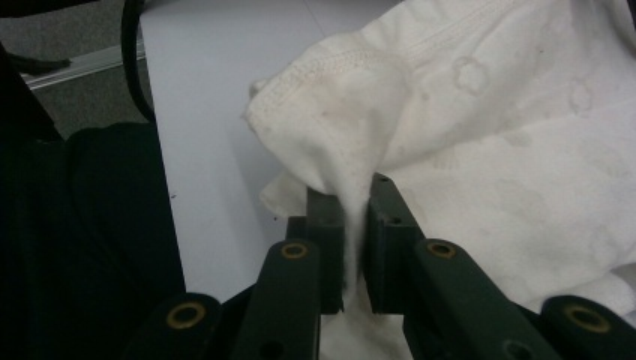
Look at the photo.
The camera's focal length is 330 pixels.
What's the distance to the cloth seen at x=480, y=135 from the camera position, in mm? about 150 millimetres
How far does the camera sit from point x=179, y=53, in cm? about 20.2 centimetres
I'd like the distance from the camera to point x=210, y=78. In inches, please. about 7.5 inches
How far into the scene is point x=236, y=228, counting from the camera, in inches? about 5.9 inches
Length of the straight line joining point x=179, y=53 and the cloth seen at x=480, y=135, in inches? about 7.1 inches
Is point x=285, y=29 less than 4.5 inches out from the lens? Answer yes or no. no
